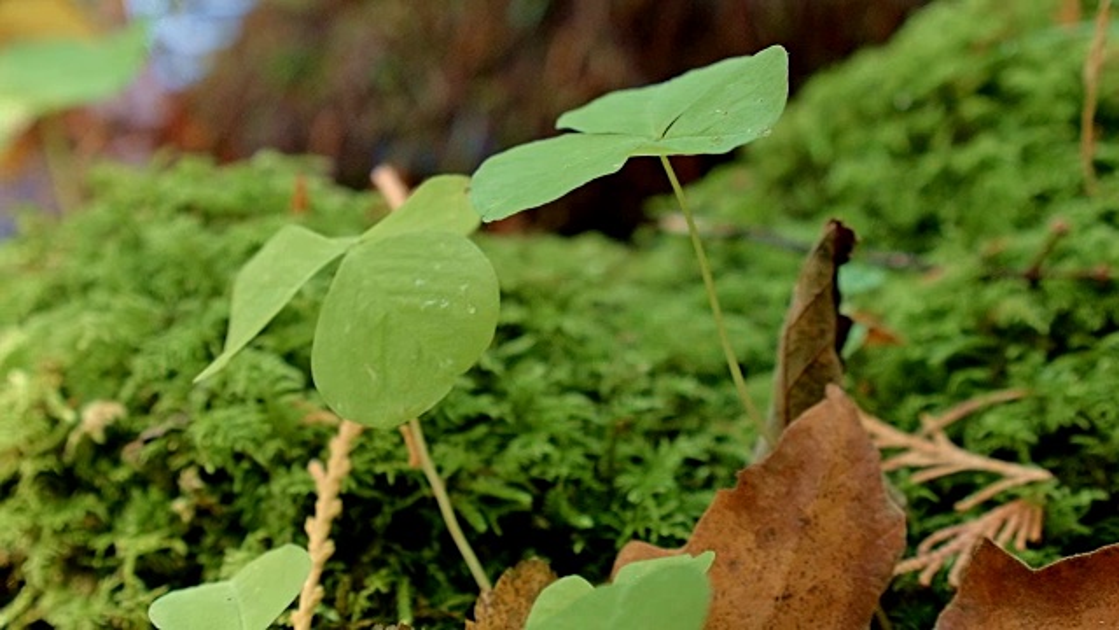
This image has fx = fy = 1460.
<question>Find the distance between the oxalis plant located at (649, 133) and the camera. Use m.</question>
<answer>0.125 meters or so.</answer>
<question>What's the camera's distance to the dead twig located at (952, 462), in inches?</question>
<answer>Roughly 5.6 inches from the viewpoint.</answer>
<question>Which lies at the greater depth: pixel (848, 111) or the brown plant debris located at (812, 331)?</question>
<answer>Pixel (848, 111) is the more distant one.</answer>
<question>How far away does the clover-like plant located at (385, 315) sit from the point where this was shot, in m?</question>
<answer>That's 0.120 meters.</answer>
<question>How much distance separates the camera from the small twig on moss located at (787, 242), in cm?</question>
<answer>20.1 centimeters from the camera.</answer>
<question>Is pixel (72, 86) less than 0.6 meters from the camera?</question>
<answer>Yes</answer>
